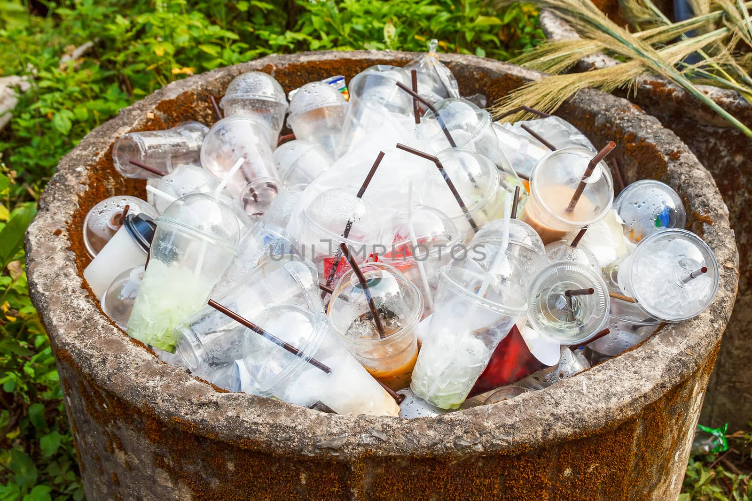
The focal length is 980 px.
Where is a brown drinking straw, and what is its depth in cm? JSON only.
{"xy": [269, 335], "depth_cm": 95.5}
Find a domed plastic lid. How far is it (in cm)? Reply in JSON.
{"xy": [672, 275], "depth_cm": 102.2}
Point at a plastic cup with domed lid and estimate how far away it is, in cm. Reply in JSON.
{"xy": [184, 266], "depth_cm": 104.0}
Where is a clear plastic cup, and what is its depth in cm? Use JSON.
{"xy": [304, 374], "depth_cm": 96.1}
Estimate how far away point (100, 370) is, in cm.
94.1
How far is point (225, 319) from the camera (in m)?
1.020
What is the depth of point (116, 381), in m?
0.927
